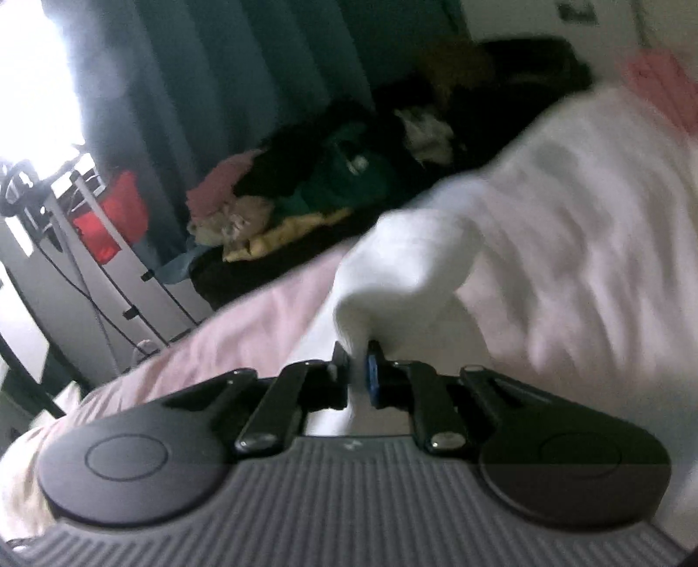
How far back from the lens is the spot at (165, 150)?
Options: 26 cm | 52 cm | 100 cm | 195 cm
100 cm
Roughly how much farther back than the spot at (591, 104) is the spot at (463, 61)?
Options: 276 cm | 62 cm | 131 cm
62 cm
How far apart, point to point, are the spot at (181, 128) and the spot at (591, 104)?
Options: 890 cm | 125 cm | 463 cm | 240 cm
125 cm
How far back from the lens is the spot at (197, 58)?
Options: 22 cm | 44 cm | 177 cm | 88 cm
88 cm
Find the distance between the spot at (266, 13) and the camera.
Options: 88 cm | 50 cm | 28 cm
88 cm
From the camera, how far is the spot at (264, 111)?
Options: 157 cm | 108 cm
108 cm
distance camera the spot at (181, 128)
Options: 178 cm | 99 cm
99 cm
